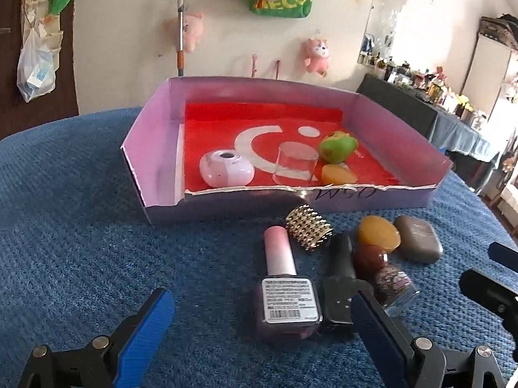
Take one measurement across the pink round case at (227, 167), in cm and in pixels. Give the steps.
Real span ≈ 4.7 cm
Edges: (199, 170), (253, 166)
Span in the image = √((253 − 199)² + (170 − 166)²) = 54 px
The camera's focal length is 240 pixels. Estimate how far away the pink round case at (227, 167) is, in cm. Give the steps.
Distance from the camera = focal length × real span / span in the image = 240 × 4.7 / 54 = 20.9 cm
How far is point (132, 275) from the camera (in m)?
0.140
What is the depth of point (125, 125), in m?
0.297
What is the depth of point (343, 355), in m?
0.122
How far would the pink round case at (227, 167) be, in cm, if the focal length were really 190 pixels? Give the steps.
Distance from the camera = focal length × real span / span in the image = 190 × 4.7 / 54 = 16.5 cm
